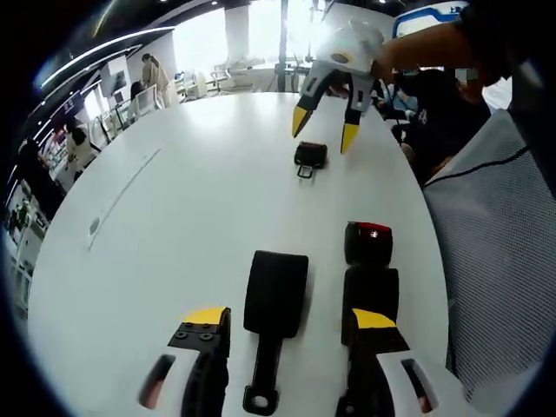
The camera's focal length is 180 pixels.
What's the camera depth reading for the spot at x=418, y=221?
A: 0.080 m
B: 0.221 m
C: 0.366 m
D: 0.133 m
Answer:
B
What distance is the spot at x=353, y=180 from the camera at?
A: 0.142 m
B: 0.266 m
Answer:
B
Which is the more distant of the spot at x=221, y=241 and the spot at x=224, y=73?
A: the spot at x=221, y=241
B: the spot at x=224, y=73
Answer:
B
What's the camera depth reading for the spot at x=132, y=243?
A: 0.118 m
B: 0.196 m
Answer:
B
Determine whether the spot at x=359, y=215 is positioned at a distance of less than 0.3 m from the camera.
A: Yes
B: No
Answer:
A
